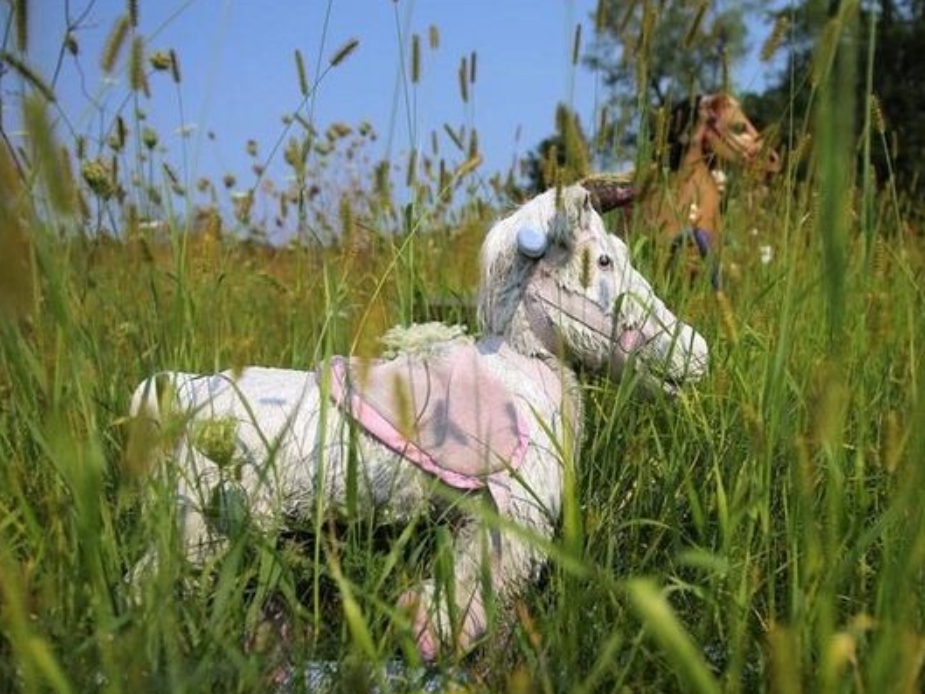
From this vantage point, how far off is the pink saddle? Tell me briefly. Looks like 1.32m.
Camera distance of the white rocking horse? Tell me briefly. Somewhere near 1.32m.
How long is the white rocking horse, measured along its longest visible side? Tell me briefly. I make the white rocking horse about 0.81m.
